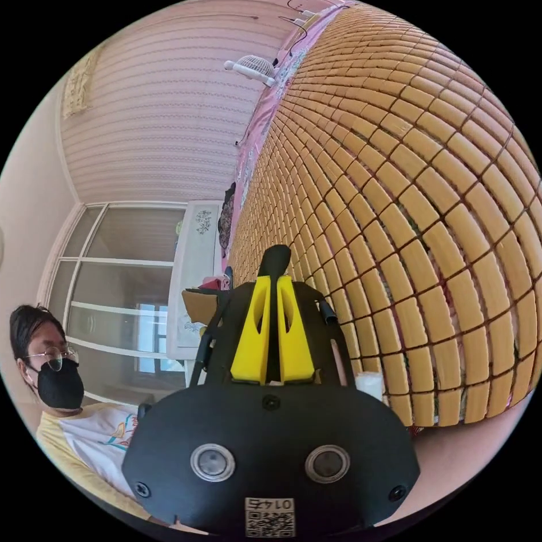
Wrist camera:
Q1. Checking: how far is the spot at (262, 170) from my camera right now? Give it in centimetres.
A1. 55.5 centimetres.

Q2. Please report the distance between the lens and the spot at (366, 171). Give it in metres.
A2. 0.142 metres.

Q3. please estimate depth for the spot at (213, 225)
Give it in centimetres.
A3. 190.0 centimetres.

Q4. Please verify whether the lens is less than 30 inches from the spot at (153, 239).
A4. No.

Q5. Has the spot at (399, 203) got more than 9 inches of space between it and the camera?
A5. No.

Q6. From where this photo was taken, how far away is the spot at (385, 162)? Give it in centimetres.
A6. 11.7 centimetres.

